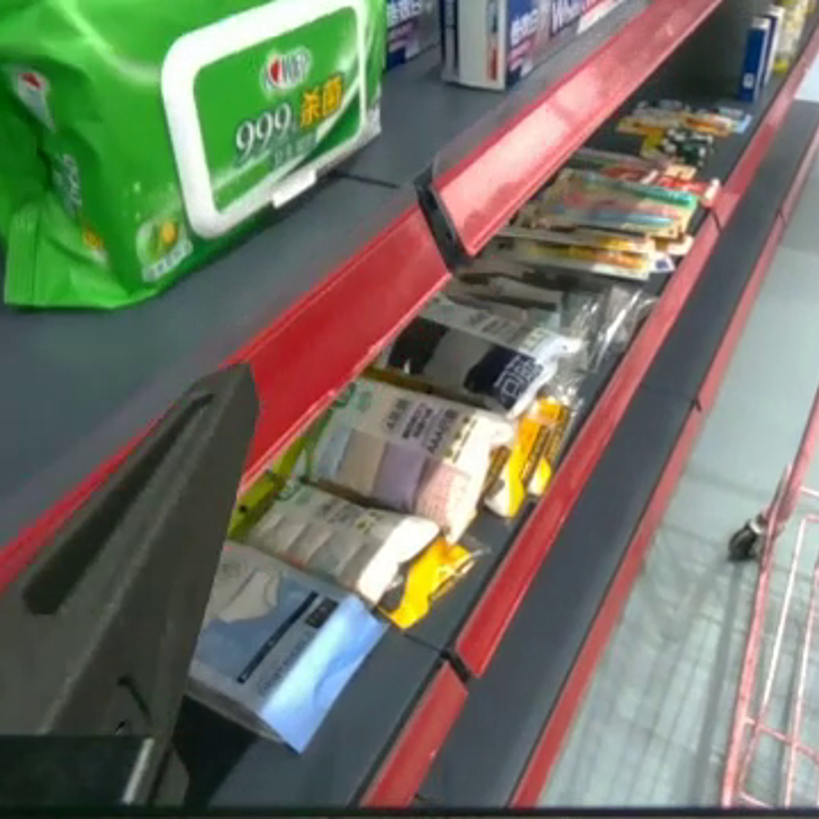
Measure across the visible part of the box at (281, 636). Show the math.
Physical size ≈ 12.5 cm
Edges: (240, 721), (311, 576)
Apparent size = √((311 − 240)² + (721 − 576)²) = 161 px
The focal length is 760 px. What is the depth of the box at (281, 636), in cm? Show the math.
Distance from the camera = focal length × physical size / apparent size = 760 × 12.5 / 161 = 59.0 cm
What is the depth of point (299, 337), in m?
0.294
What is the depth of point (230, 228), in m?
0.310
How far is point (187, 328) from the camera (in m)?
0.277
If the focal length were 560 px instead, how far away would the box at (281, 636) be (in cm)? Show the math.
Distance from the camera = focal length × physical size / apparent size = 560 × 12.5 / 161 = 43.5 cm
